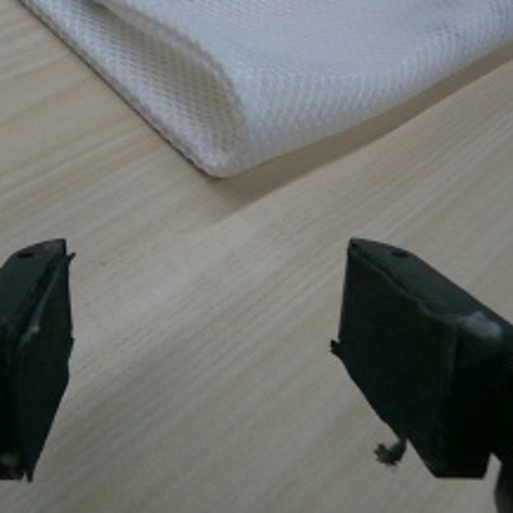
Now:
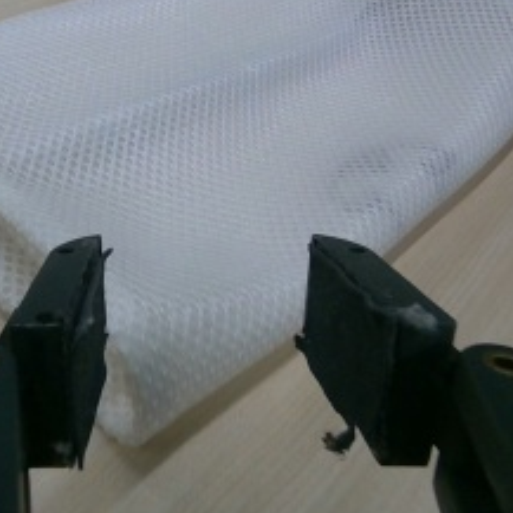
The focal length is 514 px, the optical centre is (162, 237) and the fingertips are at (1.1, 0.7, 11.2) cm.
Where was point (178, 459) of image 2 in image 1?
[263, 203]
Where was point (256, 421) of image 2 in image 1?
[330, 186]
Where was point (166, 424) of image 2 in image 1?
[258, 163]
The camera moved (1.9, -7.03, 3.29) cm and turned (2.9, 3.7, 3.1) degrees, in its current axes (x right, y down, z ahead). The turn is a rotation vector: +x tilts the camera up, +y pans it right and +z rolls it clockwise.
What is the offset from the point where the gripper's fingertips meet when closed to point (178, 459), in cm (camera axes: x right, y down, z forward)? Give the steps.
Same point in image 1: (263, 203)
Lens distortion: small
Without the rotation = (263, 203) rotated by (-2.9, -3.7, -3.1) degrees = (227, 225)
Disparity in y = 225 - 459 = -234 px
Pixels from centre = 225 - 237 = -12 px
Depth = (focal length * move down - pixels from centre * move ahead) / disparity = (514 * (-7.03) - (-12) * 3.29) / (-234) = (-3613.42 - (-39.48)) / (-234) = -3573.94 / (-234) = 15.3 cm
Right of the camera = (x - centre x) * depth / focal length = (178 - 162) * 15.3 / 514 = 0.5 cm
Down from the camera = (y - centre y) * depth / focal length = (459 - 237) * 15.3 / 514 = 6.6 cm
From the fingertips = (right, down, depth) - fingertips = (0.5, 6.6, 15.3) - (1.1, 0.7, 11.2) = (-0.6, 5.9, 4.1) cm
Between the fingers? no
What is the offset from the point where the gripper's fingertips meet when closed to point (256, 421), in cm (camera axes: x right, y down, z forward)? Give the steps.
Same point in image 1: (330, 186)
Lens distortion: small
Without the rotation = (330, 186) rotated by (-2.9, -3.7, -3.1) degrees = (291, 205)
Disparity in y = 205 - 421 = -216 px
Pixels from centre = 205 - 237 = -32 px
Depth = (focal length * move down - pixels from centre * move ahead) / disparity = (514 * (-7.03) - (-32) * 3.29) / (-216) = (-3613.42 - (-105.28)) / (-216) = -3508.14 / (-216) = 16.2 cm
Right of the camera = (x - centre x) * depth / focal length = (256 - 162) * 16.2 / 514 = 3.0 cm
Down from the camera = (y - centre y) * depth / focal length = (421 - 237) * 16.2 / 514 = 5.8 cm
From the fingertips = (right, down, depth) - fingertips = (3.0, 5.8, 16.2) - (1.1, 0.7, 11.2) = (1.9, 5.1, 5.0) cm
Between the fingers? no
